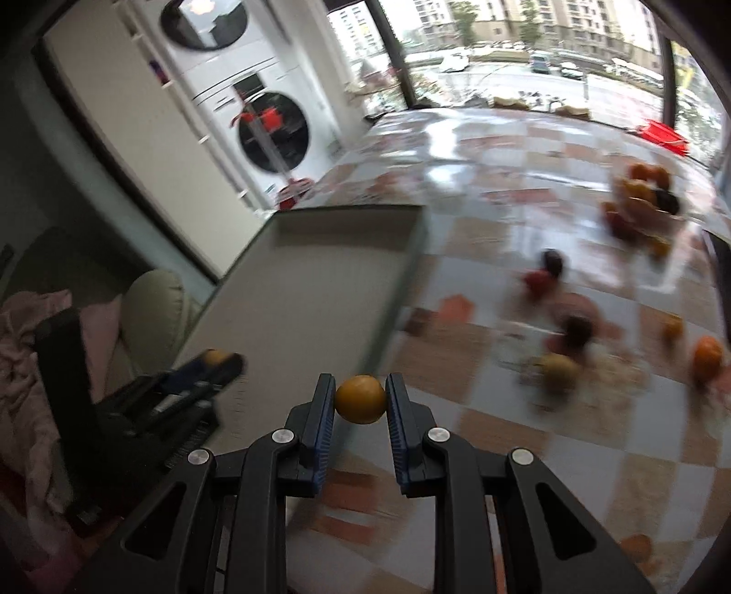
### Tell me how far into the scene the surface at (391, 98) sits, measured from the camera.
Roughly 1.426 meters.

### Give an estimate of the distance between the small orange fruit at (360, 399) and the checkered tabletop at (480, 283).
Roughly 0.166 meters.

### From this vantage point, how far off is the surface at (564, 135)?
Roughly 0.305 meters.

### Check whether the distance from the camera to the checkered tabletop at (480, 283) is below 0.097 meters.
No.

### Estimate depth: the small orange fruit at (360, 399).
Roughly 0.105 meters.

